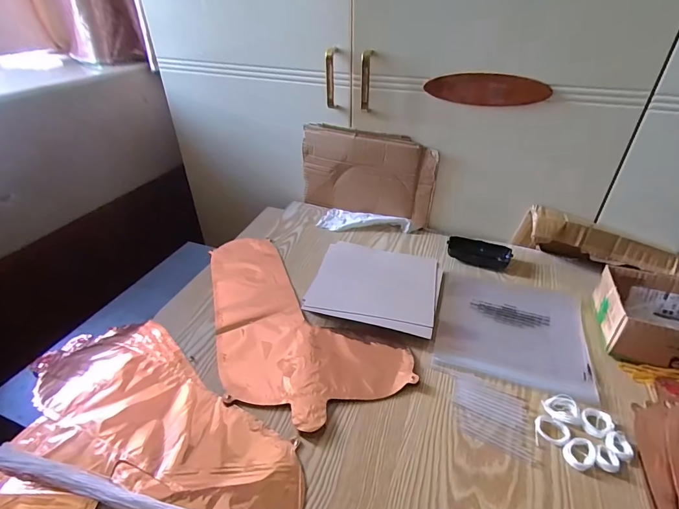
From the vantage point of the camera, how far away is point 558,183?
678 millimetres

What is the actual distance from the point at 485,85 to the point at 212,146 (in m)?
0.773

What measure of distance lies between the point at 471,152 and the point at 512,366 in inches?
15.10

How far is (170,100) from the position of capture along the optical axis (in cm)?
94.7

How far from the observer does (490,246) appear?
71.1cm

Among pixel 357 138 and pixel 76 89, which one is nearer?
pixel 357 138

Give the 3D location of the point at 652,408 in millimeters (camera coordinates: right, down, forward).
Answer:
(376, 186, 456)

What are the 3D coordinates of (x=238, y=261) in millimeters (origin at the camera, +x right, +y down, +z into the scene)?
(-187, 13, 699)

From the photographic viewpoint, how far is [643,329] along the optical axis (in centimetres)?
47.8

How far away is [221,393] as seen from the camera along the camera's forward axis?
1.548 feet

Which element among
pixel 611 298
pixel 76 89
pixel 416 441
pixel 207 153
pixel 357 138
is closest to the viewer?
pixel 416 441

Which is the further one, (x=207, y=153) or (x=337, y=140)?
(x=207, y=153)

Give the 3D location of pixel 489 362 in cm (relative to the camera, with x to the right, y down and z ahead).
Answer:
(20.6, 14.8, 52.1)

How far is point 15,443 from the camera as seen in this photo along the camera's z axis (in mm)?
429

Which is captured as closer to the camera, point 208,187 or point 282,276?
point 282,276

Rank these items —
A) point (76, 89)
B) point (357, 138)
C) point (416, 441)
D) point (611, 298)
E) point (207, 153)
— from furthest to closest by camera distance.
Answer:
point (207, 153) → point (76, 89) → point (357, 138) → point (611, 298) → point (416, 441)

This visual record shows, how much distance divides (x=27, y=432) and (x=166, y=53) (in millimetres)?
886

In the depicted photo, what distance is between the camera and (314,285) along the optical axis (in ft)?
2.013

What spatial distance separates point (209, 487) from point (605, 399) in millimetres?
475

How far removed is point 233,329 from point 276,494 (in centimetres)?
24.4

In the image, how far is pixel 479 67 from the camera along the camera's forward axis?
0.693 metres

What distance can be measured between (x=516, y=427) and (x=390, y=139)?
0.521m

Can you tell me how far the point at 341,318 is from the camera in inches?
23.07
